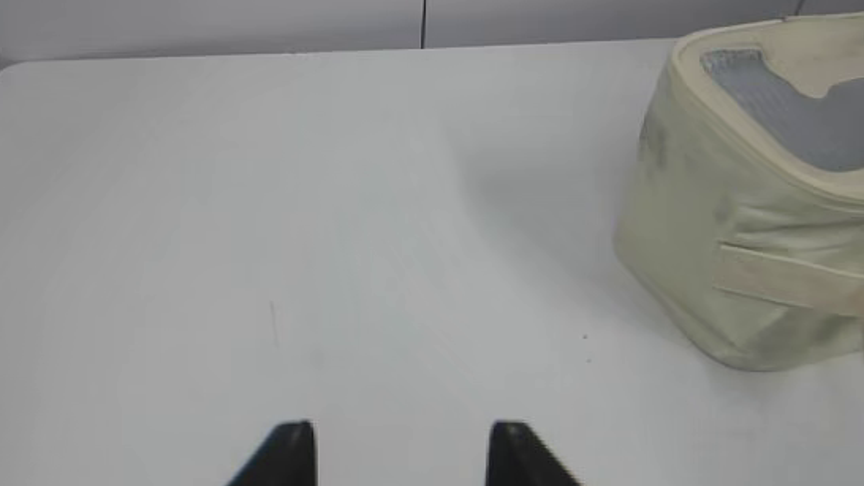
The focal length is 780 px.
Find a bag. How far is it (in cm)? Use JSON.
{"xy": [754, 225], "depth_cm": 37.9}
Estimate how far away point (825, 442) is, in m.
0.41
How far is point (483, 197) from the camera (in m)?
0.55
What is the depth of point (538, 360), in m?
0.45
